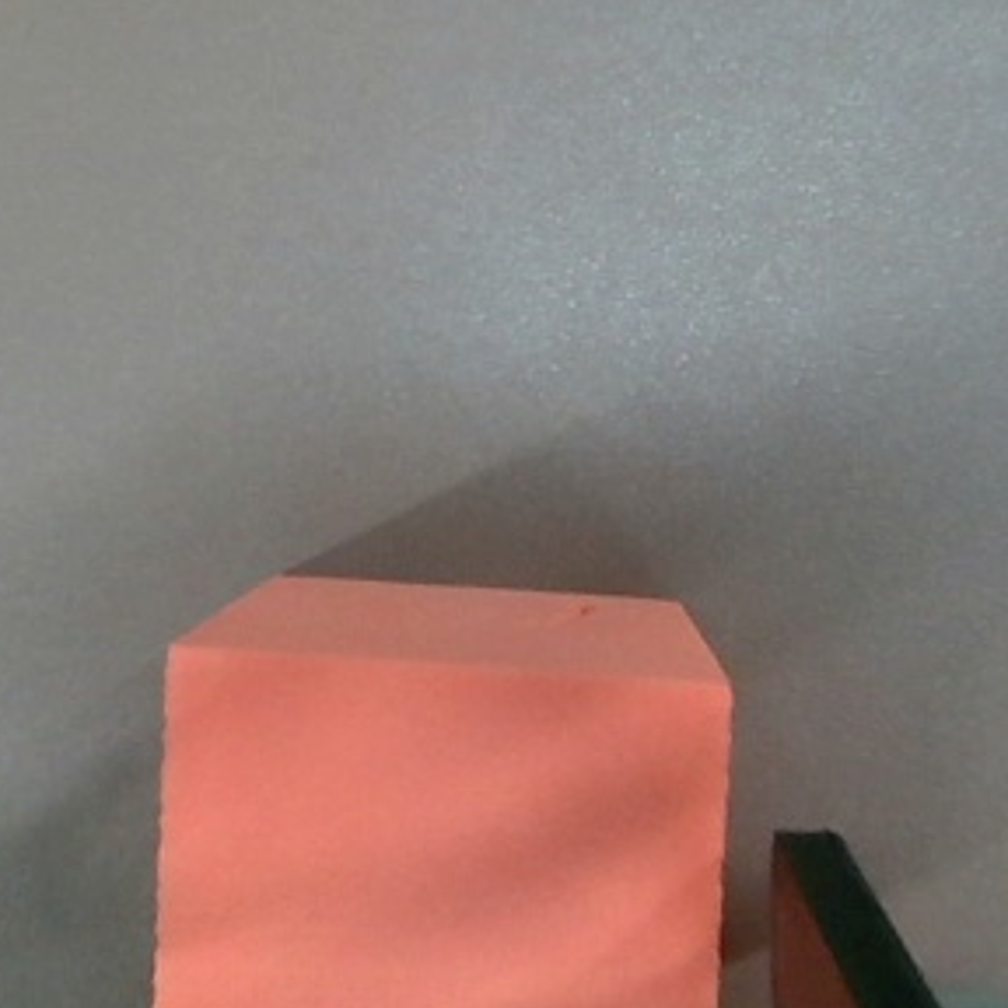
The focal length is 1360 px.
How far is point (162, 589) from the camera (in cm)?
20.9
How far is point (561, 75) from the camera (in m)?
0.207
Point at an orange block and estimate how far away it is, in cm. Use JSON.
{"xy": [435, 985], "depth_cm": 14.5}
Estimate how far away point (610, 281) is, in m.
0.205
